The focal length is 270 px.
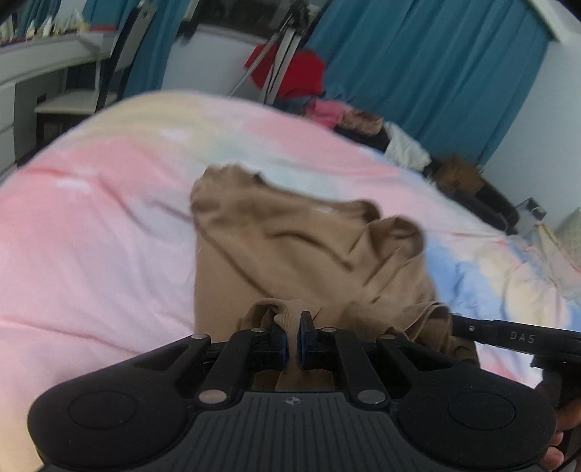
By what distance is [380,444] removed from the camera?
0.045 m

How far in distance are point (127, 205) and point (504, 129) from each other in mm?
2367

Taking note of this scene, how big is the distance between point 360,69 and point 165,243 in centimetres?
160.7

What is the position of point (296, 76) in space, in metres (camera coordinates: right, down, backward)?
(0.009, -0.836, -1.072)

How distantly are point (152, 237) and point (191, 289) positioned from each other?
0.061m

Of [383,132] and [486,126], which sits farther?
[486,126]

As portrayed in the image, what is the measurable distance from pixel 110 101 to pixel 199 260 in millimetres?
1336

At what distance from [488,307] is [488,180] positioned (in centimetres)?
186.1

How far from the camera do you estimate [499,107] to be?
135.4cm

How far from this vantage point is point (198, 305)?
177 millimetres

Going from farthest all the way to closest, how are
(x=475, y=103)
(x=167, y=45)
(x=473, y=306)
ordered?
(x=475, y=103)
(x=167, y=45)
(x=473, y=306)

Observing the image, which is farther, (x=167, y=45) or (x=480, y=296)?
(x=167, y=45)

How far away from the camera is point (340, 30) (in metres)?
1.108

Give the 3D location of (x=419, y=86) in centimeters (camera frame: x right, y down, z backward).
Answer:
(80.1, -107.7, -135.2)

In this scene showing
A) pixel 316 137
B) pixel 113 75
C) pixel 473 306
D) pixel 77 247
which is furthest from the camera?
pixel 113 75

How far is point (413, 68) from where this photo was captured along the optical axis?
127.0cm

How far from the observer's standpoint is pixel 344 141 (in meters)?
0.596

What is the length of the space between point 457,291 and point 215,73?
5.332 ft

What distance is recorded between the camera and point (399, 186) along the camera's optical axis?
53.7cm

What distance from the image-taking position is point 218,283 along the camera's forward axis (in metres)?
0.187

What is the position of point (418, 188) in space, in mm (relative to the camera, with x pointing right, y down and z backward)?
(308, -164, -607)

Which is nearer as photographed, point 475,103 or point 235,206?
point 235,206

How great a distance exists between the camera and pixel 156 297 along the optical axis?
0.170m
